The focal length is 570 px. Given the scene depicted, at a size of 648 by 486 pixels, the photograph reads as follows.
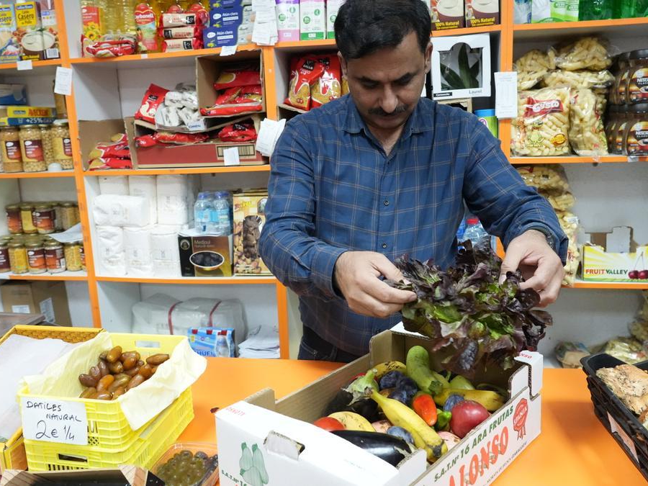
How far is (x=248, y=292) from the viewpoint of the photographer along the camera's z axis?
10.6ft

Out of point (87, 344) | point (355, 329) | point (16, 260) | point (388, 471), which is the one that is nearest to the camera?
point (388, 471)

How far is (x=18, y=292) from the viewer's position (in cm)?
306

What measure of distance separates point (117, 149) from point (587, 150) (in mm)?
2138

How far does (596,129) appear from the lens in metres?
2.42

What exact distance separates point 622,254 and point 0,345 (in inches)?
93.6

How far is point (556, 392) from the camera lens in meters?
1.37

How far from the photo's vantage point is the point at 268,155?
8.45 feet

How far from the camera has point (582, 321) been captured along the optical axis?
9.87 feet

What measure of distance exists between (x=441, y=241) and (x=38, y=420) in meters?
1.10

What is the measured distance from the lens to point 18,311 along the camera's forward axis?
3071 mm

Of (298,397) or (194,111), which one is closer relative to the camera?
(298,397)

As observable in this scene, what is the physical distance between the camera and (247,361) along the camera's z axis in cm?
162

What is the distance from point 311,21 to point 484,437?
6.53 ft

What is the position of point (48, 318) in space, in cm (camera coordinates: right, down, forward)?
(-157, 43, 321)

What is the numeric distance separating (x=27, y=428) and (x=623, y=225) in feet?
8.94

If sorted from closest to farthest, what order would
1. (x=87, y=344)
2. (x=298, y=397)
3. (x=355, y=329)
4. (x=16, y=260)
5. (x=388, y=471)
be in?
(x=388, y=471)
(x=298, y=397)
(x=87, y=344)
(x=355, y=329)
(x=16, y=260)

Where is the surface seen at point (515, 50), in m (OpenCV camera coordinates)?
(0.90, -0.90, 2.71)

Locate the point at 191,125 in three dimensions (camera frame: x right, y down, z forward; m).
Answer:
(-0.62, -0.54, 2.62)

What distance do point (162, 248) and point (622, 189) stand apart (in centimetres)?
226

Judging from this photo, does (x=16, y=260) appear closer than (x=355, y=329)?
No

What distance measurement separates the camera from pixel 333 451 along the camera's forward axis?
79 cm
